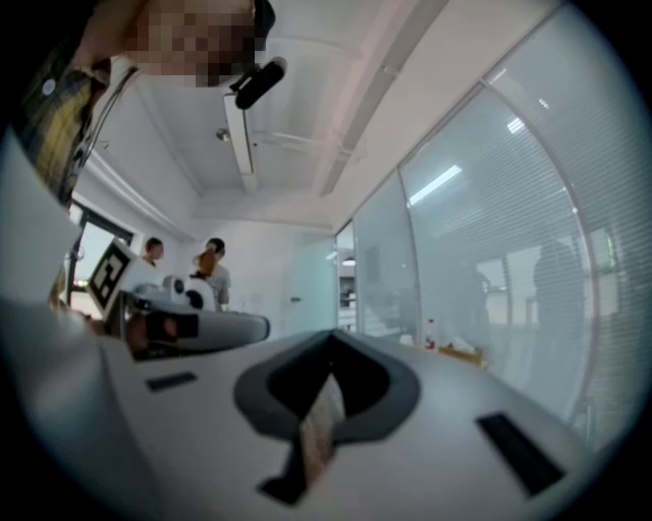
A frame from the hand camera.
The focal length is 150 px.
Depth of the spot at pixel (331,209) from the viewer?
Answer: 3.52 meters.
I want to know how far the spot at pixel (356,251) is from the camera.
Answer: 2.22 meters.
Can you tell how far the spot at pixel (195,238) is from the camera?
Answer: 2.45 meters.
Are the camera and the spot at pixel (213,333) separated by more than 0.04 meters? Reply YES or NO.
Answer: YES.
Is the spot at pixel (467,284) at less than 0.3 meters from the camera? Reply YES or NO.
Answer: NO.
